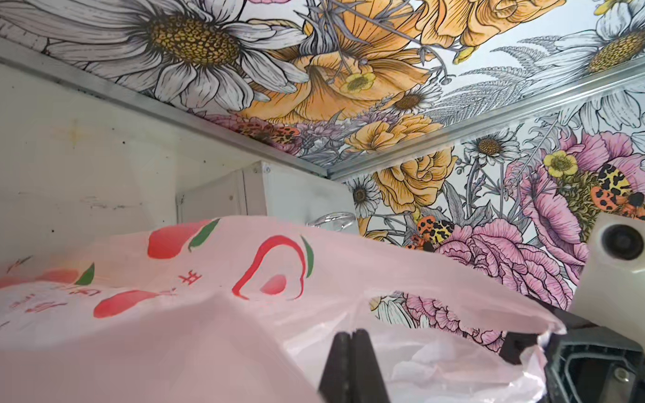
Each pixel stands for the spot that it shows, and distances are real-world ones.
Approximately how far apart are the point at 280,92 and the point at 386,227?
478mm

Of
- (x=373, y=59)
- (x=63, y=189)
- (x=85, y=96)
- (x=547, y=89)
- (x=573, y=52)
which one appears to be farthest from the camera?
(x=547, y=89)

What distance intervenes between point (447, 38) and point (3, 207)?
55.5cm

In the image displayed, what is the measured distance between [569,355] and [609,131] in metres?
0.69

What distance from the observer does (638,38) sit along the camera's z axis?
50.6 cm

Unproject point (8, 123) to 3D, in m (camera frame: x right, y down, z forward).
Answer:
(-0.309, -0.075, 0.337)

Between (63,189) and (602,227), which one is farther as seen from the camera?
(63,189)

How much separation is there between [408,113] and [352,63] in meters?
0.24

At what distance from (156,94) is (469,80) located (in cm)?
54.3

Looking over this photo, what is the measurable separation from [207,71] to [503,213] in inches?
26.38

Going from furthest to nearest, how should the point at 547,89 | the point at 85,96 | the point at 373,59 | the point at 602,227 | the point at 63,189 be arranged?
the point at 547,89 > the point at 373,59 > the point at 85,96 > the point at 63,189 > the point at 602,227

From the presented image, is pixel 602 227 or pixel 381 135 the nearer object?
pixel 602 227

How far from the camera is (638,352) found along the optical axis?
17.7cm

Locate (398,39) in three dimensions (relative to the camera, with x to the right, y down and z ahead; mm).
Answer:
(111, -222, 435)

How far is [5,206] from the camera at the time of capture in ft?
1.07

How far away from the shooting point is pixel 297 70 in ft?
1.55

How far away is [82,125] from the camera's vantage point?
0.39 meters

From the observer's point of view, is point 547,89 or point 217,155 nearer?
point 217,155

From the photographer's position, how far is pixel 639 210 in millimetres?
574

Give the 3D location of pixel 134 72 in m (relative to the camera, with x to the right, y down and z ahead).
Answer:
(-0.250, -0.164, 0.436)

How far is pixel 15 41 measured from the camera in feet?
1.21

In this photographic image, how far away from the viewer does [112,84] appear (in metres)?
0.45

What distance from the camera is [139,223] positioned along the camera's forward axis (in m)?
0.42
